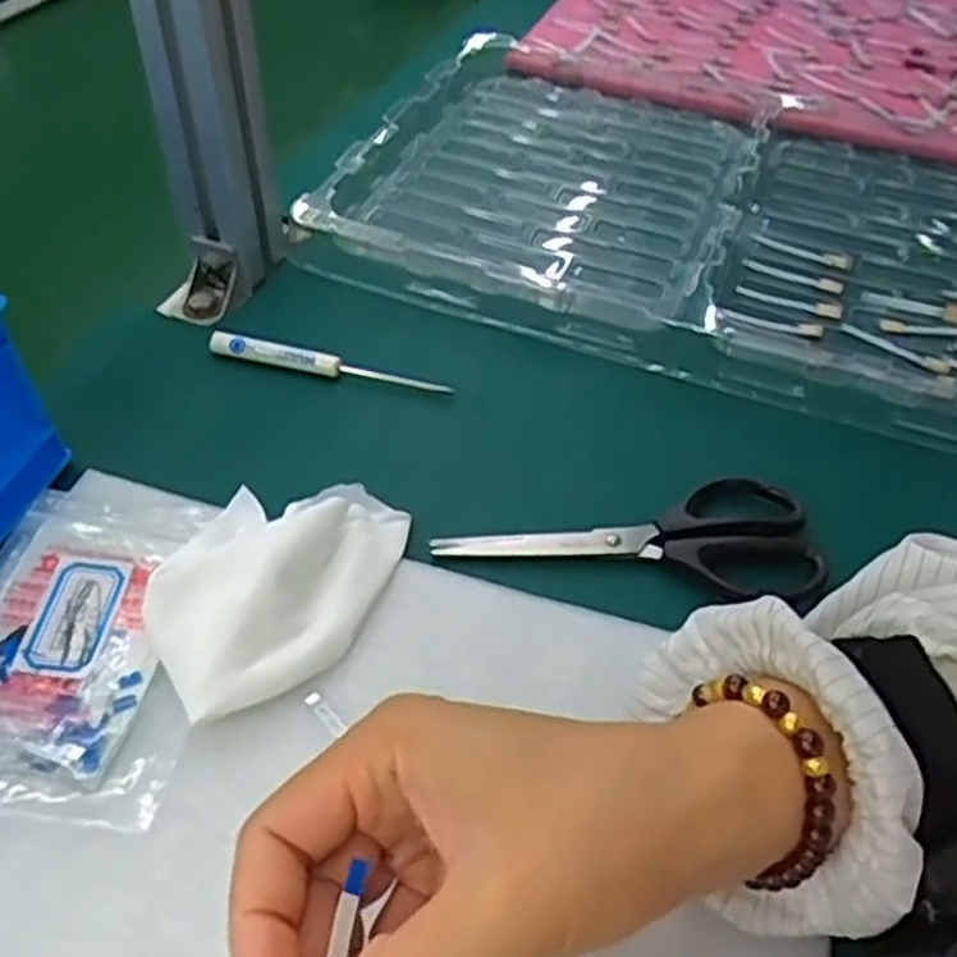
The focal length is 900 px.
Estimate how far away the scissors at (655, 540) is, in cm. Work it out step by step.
Edge pixels: (430, 539), (818, 594)
Real size parallel to the image plane ≈ 17.4 cm
Apparent size = √((818 − 430)² + (594 − 539)²) = 392 px
Distance = focal length × real size ÷ apparent size = 900 × 17.4 ÷ 392 = 39.9 cm
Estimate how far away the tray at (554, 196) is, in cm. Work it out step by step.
Edge pixels: (291, 212), (734, 330)
Real size parallel to the image plane ≈ 30.8 cm
Apparent size = √((734 − 291)² + (330 − 212)²) = 458 px
Distance = focal length × real size ÷ apparent size = 900 × 30.8 ÷ 458 = 60.5 cm
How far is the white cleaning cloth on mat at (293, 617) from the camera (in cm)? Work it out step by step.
Edge pixels: (190, 720), (406, 512)
Real size parallel to the image plane ≈ 11.7 cm
Apparent size = √((406 − 190)² + (720 − 512)²) = 300 px
Distance = focal length × real size ÷ apparent size = 900 × 11.7 ÷ 300 = 35.1 cm
